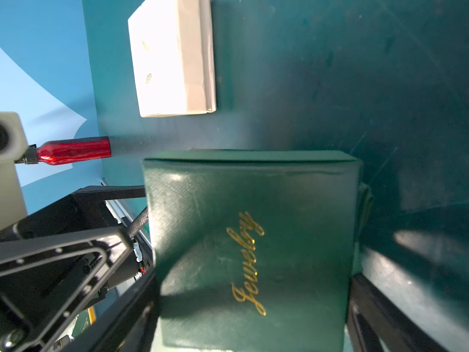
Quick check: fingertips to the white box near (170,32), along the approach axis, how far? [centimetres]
About 11.1 centimetres

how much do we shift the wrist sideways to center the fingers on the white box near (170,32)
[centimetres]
Left 6.2 centimetres

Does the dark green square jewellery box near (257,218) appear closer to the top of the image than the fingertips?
Yes

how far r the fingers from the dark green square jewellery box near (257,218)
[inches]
About 1.6 inches

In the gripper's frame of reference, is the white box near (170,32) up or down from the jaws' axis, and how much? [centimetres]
Up 10.6 centimetres

